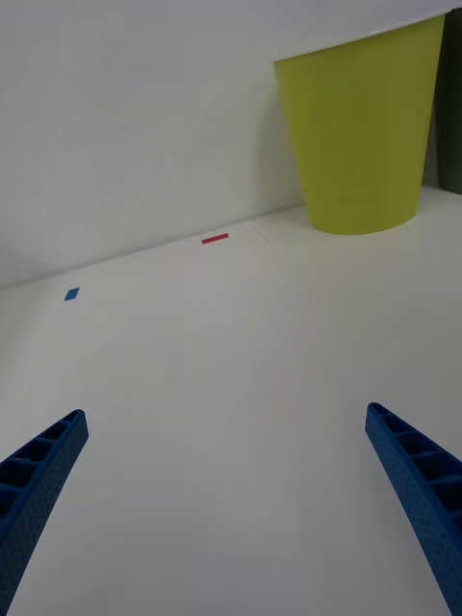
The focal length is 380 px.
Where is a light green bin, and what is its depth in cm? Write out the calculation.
Pixel: (360, 136)
Edge pixels: (358, 40), (402, 223)
Size in pixels = sqrt((402 - 358)^2 + (223 - 40)^2) = 188 px
Actual size: about 23.1 cm
Depth = focal length * actual size / size in pixels = 380 * 23.1 / 188 = 46.7 cm
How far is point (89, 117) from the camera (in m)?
0.552
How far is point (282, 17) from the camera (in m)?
0.523
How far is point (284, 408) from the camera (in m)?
0.290
